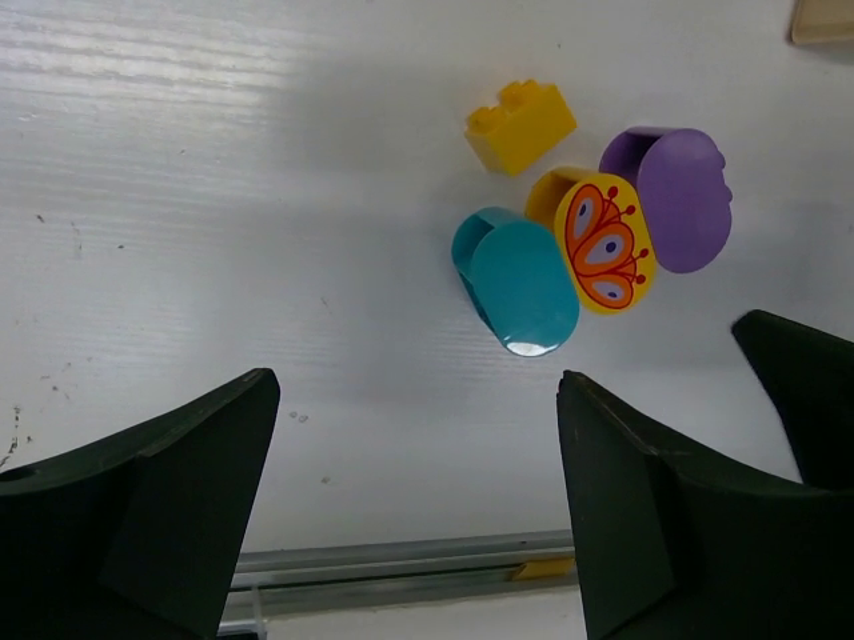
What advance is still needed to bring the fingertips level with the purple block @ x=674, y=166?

103 mm ahead.

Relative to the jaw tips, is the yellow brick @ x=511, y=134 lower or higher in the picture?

In the picture, the yellow brick @ x=511, y=134 appears higher than the jaw tips.

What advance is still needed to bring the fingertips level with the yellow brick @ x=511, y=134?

95 mm ahead.

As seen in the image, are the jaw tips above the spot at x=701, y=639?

Yes.

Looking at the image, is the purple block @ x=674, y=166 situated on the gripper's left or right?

Should be right.

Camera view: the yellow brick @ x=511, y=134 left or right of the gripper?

My answer: right.

